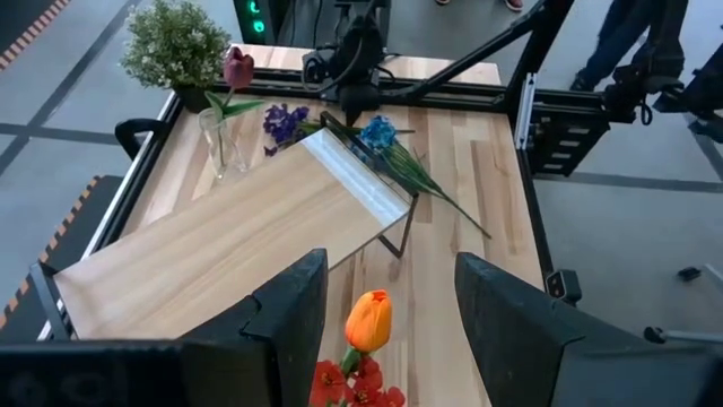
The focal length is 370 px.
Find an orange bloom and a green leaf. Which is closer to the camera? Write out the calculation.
Orange bloom: at (367, 331), depth ≈ 29.0 cm
Green leaf: at (240, 107), depth ≈ 51.7 cm
Comparison: 29.0 < 51.7
Answer: orange bloom
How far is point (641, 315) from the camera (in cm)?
142.5
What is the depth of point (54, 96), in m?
1.978
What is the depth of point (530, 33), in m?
0.672
